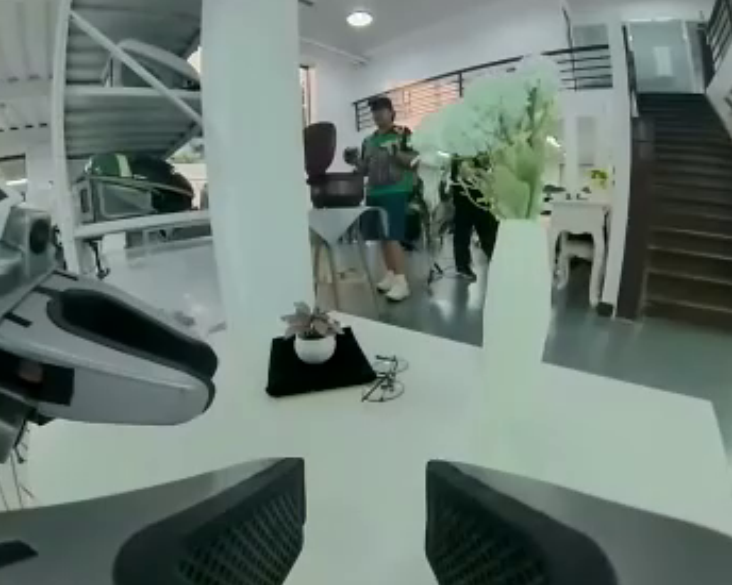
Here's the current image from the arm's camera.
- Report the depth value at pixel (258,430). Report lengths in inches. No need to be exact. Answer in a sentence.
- The depth of pixel (258,430) is 13 in.
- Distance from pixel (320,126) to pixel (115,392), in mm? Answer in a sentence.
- The real-world distance between pixel (115,392) and pixel (320,126) is approximately 1742 mm.
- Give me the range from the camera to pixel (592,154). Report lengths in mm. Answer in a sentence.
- Pixel (592,154) lies at roughly 4297 mm from the camera.
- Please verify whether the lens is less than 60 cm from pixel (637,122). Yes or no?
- no
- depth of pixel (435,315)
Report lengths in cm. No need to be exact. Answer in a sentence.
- Seen from the camera, pixel (435,315) lies at a depth of 229 cm.
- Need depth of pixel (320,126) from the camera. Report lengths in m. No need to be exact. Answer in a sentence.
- The depth of pixel (320,126) is 1.59 m.
